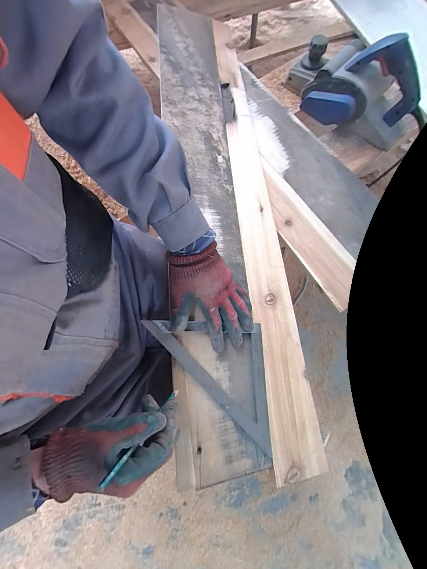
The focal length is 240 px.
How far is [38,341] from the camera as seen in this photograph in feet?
0.63

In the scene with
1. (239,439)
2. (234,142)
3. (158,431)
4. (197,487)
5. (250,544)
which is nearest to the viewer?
(158,431)

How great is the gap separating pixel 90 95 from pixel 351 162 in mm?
601

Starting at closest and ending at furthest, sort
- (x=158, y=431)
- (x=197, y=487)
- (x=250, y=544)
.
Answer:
(x=158, y=431), (x=197, y=487), (x=250, y=544)

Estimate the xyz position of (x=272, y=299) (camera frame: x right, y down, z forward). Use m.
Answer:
(0.116, 0.028, 0.461)

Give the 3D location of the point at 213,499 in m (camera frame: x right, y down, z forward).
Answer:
(-0.001, 0.820, 0.899)

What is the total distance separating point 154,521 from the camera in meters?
0.88

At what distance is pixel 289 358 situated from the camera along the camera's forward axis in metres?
0.44

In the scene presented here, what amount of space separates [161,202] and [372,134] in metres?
0.60

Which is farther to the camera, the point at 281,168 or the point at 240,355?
the point at 281,168

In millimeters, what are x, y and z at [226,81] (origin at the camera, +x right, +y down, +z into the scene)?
(31, -503, 585)

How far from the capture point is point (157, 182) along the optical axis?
0.922 ft

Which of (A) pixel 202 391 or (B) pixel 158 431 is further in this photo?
(A) pixel 202 391

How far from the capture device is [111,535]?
2.860ft

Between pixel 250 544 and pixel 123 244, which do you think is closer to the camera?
pixel 123 244

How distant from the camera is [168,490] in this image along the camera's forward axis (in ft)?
2.95

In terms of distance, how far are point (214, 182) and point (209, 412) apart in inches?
17.05

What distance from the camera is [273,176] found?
1.826ft

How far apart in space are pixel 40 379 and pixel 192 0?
1.06 m

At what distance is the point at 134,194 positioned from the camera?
28.7 cm

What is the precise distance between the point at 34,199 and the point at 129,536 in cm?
122.1

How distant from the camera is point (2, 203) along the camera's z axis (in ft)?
0.57

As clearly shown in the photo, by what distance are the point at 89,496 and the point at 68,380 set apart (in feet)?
3.40
